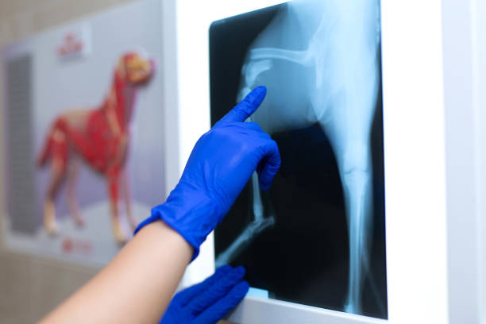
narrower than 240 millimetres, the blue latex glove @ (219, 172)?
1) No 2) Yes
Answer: 2) Yes
